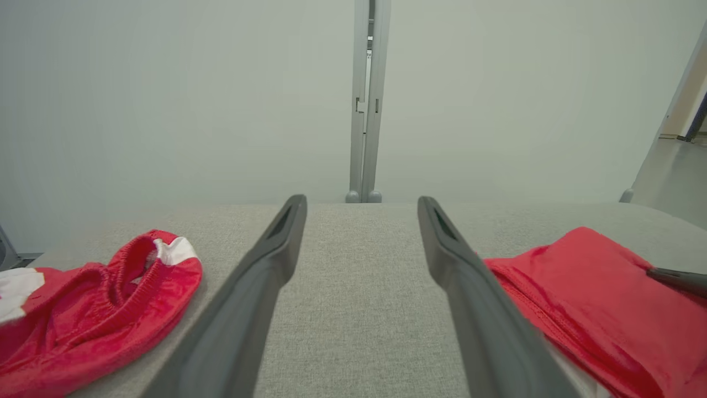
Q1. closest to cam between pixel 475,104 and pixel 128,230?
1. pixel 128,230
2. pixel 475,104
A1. 1

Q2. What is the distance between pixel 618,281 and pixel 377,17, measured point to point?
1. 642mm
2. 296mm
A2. 1

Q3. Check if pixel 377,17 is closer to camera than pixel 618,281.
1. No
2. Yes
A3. 1

